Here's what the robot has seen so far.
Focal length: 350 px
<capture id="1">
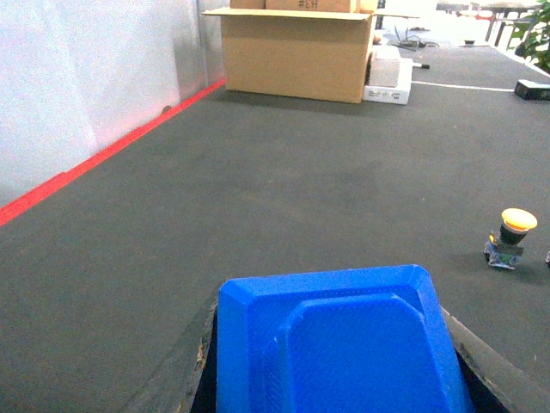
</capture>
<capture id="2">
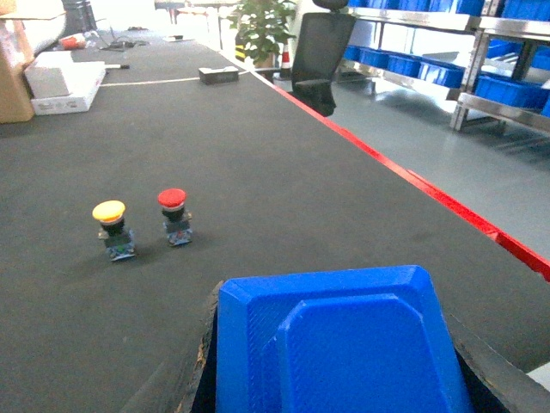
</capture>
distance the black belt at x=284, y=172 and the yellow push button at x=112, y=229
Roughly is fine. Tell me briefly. About 37 cm apart.
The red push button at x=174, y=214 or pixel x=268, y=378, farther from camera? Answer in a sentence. The red push button at x=174, y=214 is more distant.
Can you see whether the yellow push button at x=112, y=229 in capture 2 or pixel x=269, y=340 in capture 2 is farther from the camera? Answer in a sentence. The more distant is the yellow push button at x=112, y=229 in capture 2.
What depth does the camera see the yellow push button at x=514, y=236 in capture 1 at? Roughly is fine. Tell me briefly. Roughly 45 cm.
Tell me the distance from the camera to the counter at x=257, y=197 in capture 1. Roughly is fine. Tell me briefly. 64 cm.
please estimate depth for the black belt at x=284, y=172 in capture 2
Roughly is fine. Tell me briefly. Around 73 cm.
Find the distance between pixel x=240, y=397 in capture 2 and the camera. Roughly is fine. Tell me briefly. 6 cm from the camera.
